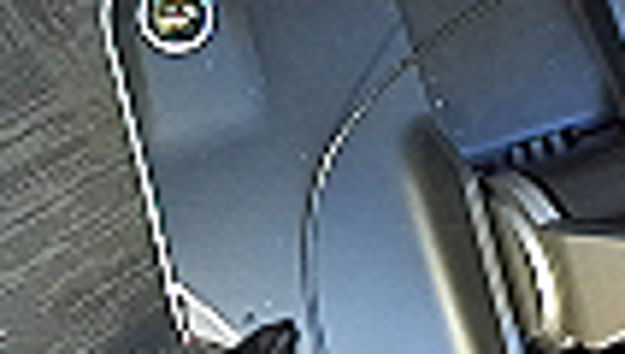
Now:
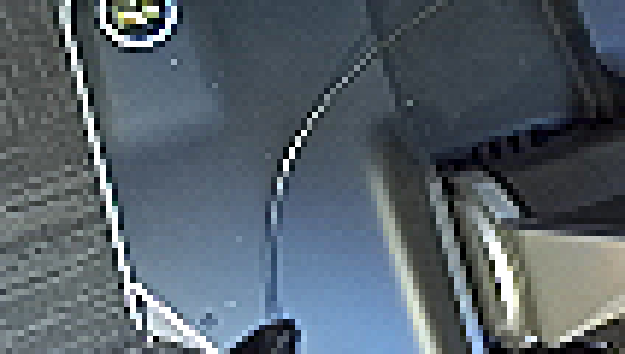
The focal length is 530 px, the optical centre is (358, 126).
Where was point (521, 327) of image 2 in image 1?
[561, 329]
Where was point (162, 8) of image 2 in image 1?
[199, 14]
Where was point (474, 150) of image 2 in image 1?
[508, 150]
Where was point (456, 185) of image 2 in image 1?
[492, 186]
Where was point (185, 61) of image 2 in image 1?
[222, 66]
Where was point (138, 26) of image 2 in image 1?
[178, 32]
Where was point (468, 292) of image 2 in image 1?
[503, 289]
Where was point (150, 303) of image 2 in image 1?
[191, 303]
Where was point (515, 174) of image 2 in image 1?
[552, 175]
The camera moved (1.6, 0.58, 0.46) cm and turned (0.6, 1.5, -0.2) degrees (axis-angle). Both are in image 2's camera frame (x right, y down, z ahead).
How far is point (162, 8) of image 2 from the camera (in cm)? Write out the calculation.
Match in image 1: (199, 14)
Lens distortion: small
Without the rotation = (199, 14) rotated by (-0.6, -1.5, 0.2) degrees = (185, 18)
Parallax in x = 185 - 162 = 23 px
Pixels from centre = 185 - 358 = -173 px
Depth = (focal length * move right - pixels from centre * move ahead) / parallax = (530 * 1.6 - (-173) * 0.46) / 23 = (848 - (-79.58)) / 23 = 927.58 / 23 = 40.3 cm
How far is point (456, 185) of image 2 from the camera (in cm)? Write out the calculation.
Match in image 1: (492, 186)
Lens distortion: small
Without the rotation = (492, 186) rotated by (-0.6, -1.5, 0.2) degrees = (477, 192)
Parallax in x = 477 - 456 = 21 px
Pixels from centre = 477 - 358 = 119 px
Depth = (focal length * move right - pixels from centre * move ahead) / parallax = (530 * 1.6 - 119 * 0.46) / 21 = (848 - 54.74) / 21 = 793.26 / 21 = 37.8 cm
